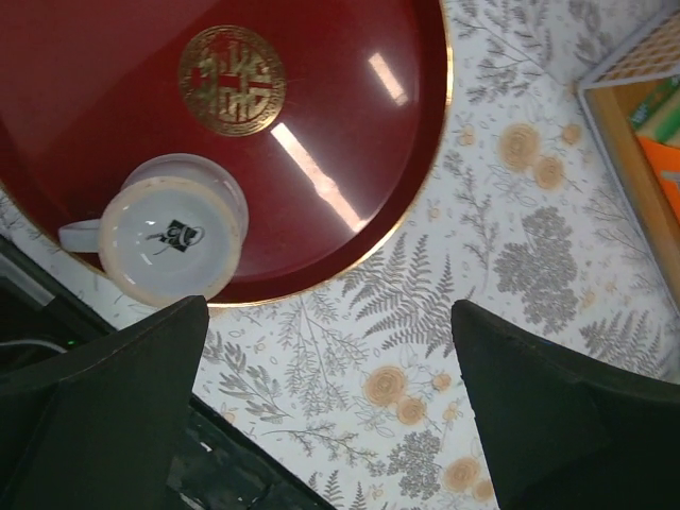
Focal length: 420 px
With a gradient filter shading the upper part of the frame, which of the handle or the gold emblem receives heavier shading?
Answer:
the gold emblem
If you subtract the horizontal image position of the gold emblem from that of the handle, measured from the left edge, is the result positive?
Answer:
no
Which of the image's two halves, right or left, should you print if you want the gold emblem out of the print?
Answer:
right
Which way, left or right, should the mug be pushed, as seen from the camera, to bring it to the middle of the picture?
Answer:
right
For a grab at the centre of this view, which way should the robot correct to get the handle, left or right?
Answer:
left
